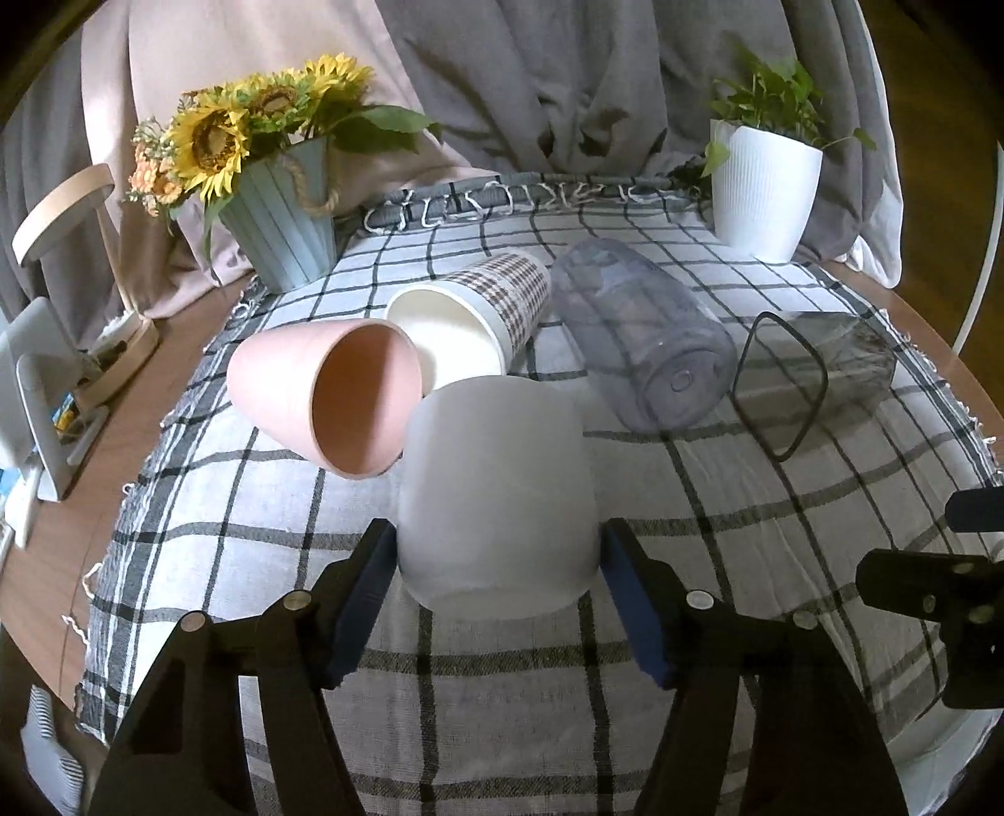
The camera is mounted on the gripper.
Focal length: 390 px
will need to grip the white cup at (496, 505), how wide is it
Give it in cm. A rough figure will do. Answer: Roughly 6 cm
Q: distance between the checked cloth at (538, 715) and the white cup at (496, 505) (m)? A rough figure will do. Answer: Roughly 0.08 m
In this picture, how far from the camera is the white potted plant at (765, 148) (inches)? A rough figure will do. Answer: Roughly 9 in
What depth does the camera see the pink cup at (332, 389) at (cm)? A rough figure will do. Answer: Roughly 18 cm
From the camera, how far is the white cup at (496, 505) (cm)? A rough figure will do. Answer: Roughly 10 cm
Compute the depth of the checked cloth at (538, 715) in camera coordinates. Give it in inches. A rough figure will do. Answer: Roughly 4 in
